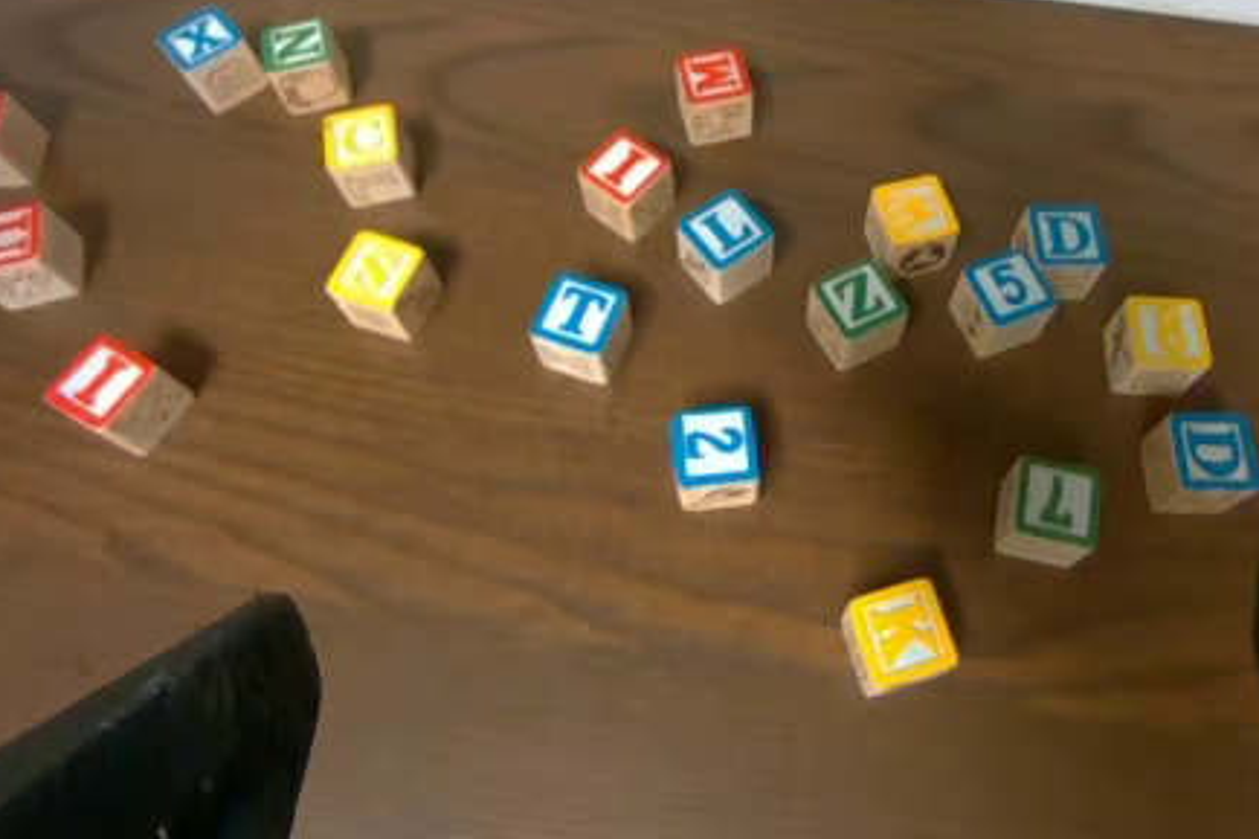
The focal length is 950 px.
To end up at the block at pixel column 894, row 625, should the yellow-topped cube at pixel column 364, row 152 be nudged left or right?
right
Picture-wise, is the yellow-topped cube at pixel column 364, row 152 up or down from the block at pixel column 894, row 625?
up
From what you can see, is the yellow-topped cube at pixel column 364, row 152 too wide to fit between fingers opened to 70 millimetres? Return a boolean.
false
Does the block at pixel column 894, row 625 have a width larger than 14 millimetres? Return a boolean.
true
